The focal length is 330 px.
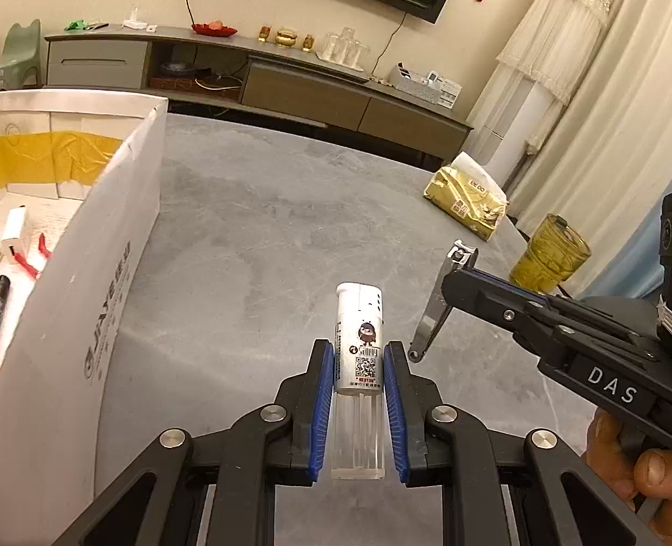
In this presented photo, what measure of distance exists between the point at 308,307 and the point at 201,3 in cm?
176.1

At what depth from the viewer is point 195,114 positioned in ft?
4.787

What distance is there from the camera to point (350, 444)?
110 mm

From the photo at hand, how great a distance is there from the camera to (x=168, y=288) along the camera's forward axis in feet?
0.808

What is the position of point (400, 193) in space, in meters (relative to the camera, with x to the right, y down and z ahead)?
(0.100, -0.124, 0.506)

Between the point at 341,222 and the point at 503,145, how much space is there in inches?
62.32

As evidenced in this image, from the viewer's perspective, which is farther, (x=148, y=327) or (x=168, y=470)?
(x=148, y=327)

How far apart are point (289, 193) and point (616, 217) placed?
160.1cm

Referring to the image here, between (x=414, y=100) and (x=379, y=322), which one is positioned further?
(x=414, y=100)

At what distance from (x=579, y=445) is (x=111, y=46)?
6.183ft

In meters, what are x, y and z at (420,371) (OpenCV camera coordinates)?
(0.073, 0.086, 0.274)

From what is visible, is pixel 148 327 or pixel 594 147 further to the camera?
pixel 594 147

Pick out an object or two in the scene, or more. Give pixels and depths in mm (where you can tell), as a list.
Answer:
- lighter (360, 352): 123 mm
- white box (72, 308)

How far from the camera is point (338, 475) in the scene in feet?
0.347

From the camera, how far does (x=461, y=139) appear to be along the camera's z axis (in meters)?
1.573

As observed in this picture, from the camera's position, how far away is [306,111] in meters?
1.383

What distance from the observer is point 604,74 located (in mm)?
1102

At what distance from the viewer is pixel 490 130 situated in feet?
5.010
